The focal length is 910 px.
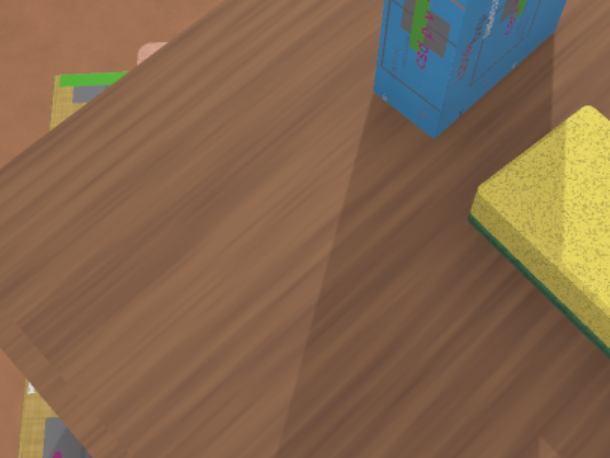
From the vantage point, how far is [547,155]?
391 millimetres

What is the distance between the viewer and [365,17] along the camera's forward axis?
1.514 feet

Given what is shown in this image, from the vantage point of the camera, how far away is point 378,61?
418 mm

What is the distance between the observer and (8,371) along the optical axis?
1.388 m

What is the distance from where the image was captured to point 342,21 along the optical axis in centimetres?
46.0

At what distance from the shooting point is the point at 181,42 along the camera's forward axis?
454 mm

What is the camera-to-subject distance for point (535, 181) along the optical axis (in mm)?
385
